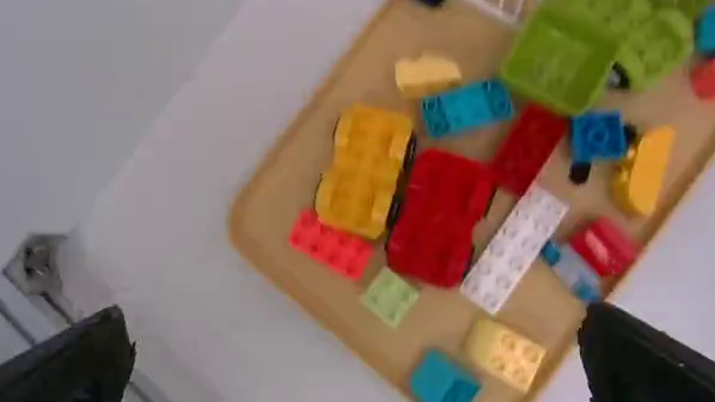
The long white studded brick at <514, 248> sits 27.4 centimeters from the gripper's fingertips.
The bright red flat brick at <330, 245> sits 27.5 centimeters from the gripper's fingertips.
The tan rectangular tray at <299, 171> sits 30.1 centimeters from the gripper's fingertips.
The pale yellow brick at <502, 353> sits 27.5 centimeters from the gripper's fingertips.
The yellow curved block at <646, 171> sits 29.7 centimeters from the gripper's fingertips.
